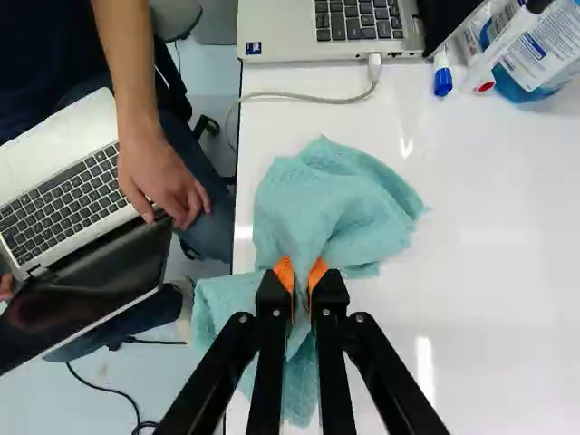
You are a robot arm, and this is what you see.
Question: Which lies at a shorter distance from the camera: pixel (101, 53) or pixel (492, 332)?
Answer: Pixel (492, 332), it seems.

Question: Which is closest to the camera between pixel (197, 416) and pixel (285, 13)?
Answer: The nearer one is pixel (197, 416).

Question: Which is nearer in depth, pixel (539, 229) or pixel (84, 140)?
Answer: That's pixel (539, 229).

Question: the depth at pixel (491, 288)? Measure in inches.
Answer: Roughly 8.2 inches from the viewpoint.

